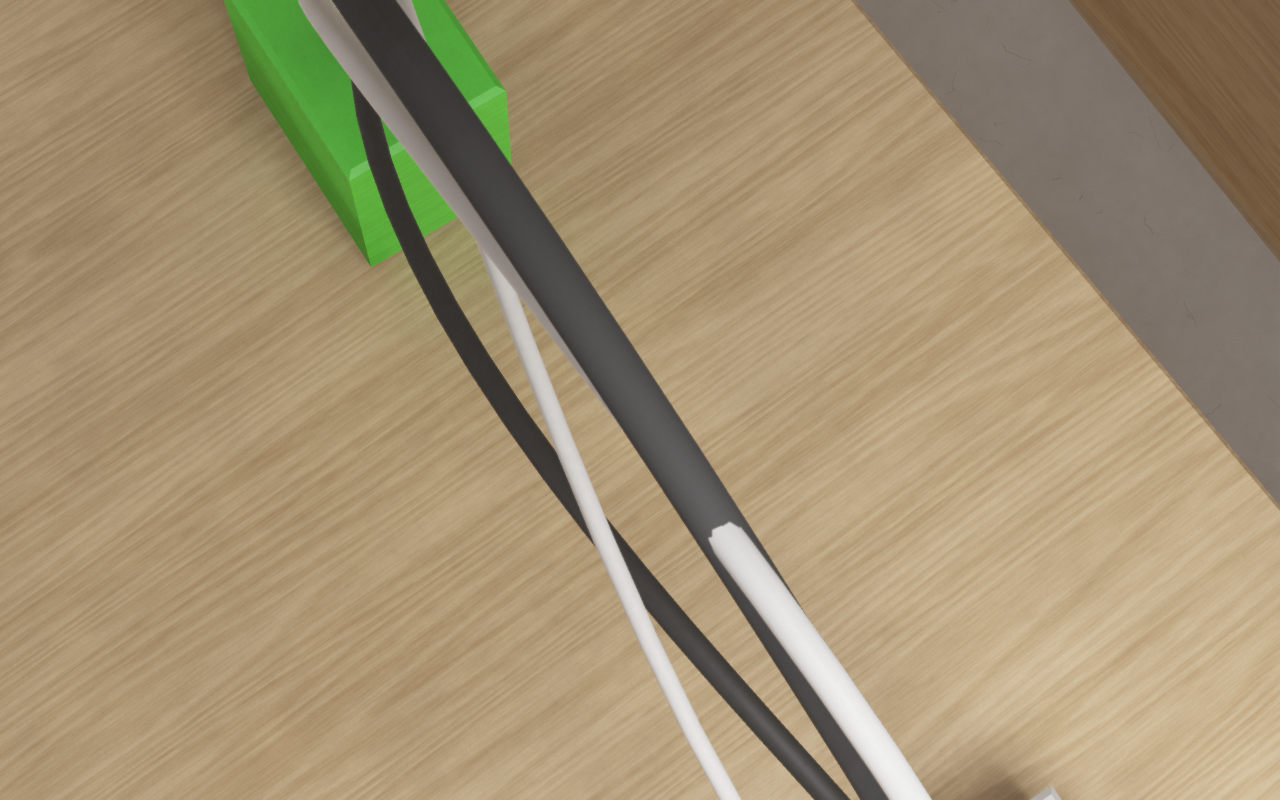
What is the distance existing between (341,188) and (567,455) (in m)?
0.231

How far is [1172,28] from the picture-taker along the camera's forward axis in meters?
1.401

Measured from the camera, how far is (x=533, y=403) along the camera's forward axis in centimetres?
70.9

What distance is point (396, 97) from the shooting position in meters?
0.477

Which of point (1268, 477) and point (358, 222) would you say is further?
point (1268, 477)

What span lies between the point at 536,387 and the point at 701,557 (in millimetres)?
238

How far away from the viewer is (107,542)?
27.31 inches

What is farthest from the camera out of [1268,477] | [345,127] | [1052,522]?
[1268,477]

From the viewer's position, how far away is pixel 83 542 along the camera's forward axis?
0.694 meters

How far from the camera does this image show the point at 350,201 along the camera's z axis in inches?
26.49

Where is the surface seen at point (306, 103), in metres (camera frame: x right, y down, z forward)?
(-0.094, -0.083, 0.655)

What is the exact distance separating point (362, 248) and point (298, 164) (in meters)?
0.040

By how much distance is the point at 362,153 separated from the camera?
65.0cm

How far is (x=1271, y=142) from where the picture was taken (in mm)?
1382

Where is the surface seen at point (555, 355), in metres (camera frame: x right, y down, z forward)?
(-0.026, -0.014, 0.714)

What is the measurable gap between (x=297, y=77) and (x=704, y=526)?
0.284 meters

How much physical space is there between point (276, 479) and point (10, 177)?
13.0cm

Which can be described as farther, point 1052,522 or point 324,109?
point 1052,522

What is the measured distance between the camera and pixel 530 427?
0.546 m

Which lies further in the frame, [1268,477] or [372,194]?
[1268,477]

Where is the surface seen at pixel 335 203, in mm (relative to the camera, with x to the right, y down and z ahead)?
(-93, -60, 710)

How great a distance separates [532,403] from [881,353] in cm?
10.9

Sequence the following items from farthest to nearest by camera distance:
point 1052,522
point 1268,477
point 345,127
point 1268,477 → point 1052,522 → point 345,127
